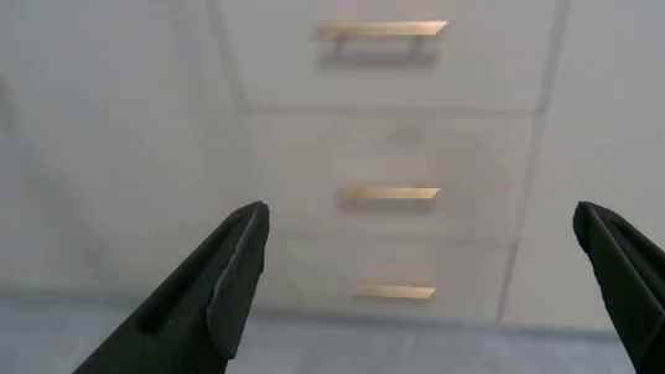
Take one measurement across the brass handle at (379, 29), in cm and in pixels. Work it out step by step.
Physical size ≈ 14.7 cm
Opposite edges: (316, 30), (442, 29)
Size in the image = √((442 - 316)² + (30 - 29)²) = 126 px
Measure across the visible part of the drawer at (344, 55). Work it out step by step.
Physical size ≈ 38.1 cm
Opposite edges: (232, 55), (544, 55)
Size in the image = 544 - 232 = 312 px
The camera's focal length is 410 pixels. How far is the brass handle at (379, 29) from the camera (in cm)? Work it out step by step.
Distance = focal length × physical size / size in the image = 410 × 14.7 / 126 = 47.8 cm
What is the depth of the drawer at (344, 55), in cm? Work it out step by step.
Distance = focal length × physical size / size in the image = 410 × 38.1 / 312 = 50.1 cm
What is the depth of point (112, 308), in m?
0.999
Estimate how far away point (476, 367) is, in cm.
84.3
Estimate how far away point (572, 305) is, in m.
0.769
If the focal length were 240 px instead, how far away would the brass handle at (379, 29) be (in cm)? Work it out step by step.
Distance = focal length × physical size / size in the image = 240 × 14.7 / 126 = 28.0 cm
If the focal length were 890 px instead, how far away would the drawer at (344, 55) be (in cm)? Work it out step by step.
Distance = focal length × physical size / size in the image = 890 × 38.1 / 312 = 108.7 cm
